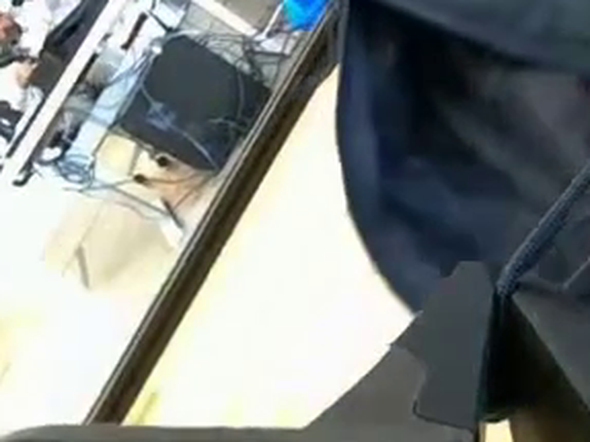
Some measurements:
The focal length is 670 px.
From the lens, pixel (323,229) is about 41cm away.
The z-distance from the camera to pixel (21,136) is 296cm.
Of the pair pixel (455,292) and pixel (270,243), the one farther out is pixel (270,243).
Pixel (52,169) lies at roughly 314cm from the camera.
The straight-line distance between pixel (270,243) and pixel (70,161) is 286cm.
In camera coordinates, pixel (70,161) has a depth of 314cm.
